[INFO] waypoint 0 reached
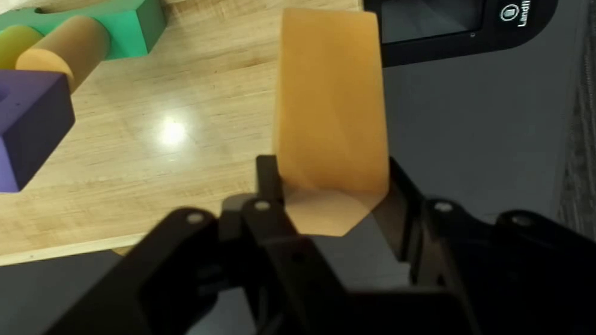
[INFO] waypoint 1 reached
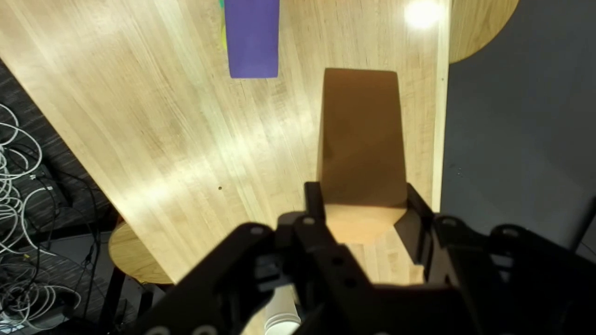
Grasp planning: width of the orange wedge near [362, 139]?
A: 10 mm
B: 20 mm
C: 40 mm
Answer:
C
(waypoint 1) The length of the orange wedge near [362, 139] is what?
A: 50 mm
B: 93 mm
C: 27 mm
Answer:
B
